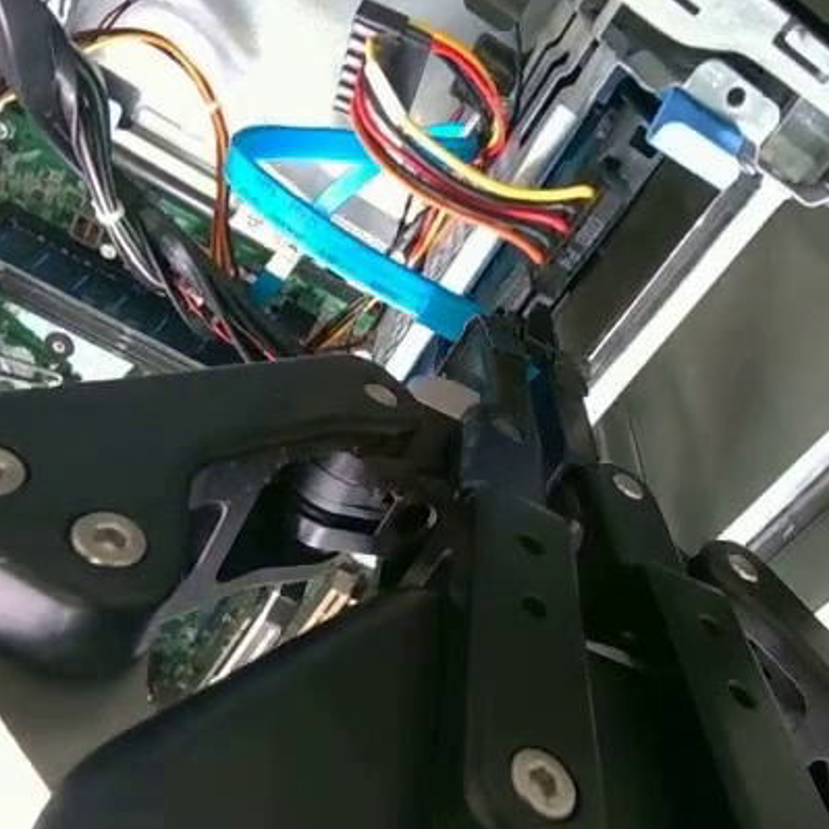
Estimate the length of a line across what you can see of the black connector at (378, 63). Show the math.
True span ≈ 1.6 cm
Edges: (346, 55), (423, 75)
Span in pixels = √((423 - 346)² + (75 - 55)²) = 80 px
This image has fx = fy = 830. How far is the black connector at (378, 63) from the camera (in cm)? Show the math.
Depth = focal length · true span / span in pixels = 830 · 1.6 / 80 = 16.6 cm
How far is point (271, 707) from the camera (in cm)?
6.6
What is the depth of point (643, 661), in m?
0.092
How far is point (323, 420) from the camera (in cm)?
10.0
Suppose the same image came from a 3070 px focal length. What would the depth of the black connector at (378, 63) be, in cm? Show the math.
Depth = focal length · true span / span in pixels = 3070 · 1.6 / 80 = 61.4 cm
